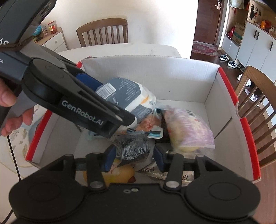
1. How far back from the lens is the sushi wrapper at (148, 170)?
17.0 centimetres from the camera.
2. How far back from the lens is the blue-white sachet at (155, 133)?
20.9 centimetres from the camera.
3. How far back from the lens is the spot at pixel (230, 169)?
14.0 centimetres from the camera.
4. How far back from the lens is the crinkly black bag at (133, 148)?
16.6 centimetres from the camera.
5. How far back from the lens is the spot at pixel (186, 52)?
108.7 centimetres from the camera.
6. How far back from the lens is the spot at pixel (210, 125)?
23.8 centimetres from the camera.
